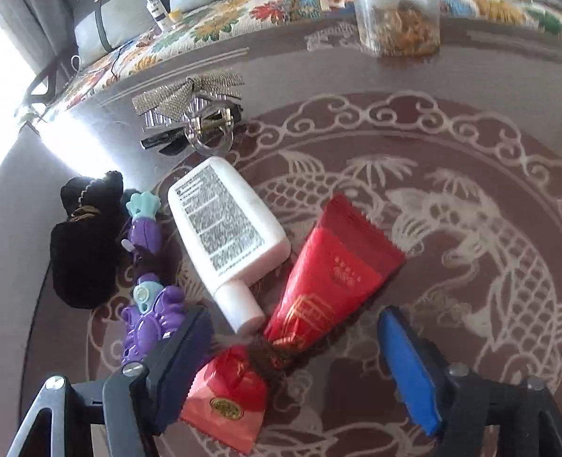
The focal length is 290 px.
Question: Distance of pixel <400, 63> from the lens, in metres? Use a full sentence.
Answer: The distance from the camera to pixel <400, 63> is 0.205 metres.

Question: Checking: how far is pixel <253, 428> from my camera right now, in metres? Use a full sentence.
Answer: Looking through the camera, pixel <253, 428> is about 0.102 metres away.

Question: How far away from the viewer does pixel <182, 247> sit, in metres? Use a full sentence.
Answer: Pixel <182, 247> has a depth from the camera of 0.173 metres.

Question: What's the distance between pixel <369, 17> and pixel <400, 63>, in metres? Use a full sentence.
Answer: The actual distance between pixel <369, 17> and pixel <400, 63> is close to 0.055 metres.

Question: Need the closer of pixel <500, 156> and pixel <172, 444> to the camera. Use a full sentence.
Answer: From the camera's viewpoint, the closer of pixel <500, 156> and pixel <172, 444> is pixel <172, 444>.

Question: Any idea how far pixel <500, 156> is from pixel <182, 247>, in metres? Tell me briefly.
Answer: Straight-line distance, pixel <500, 156> to pixel <182, 247>: 0.207 metres.

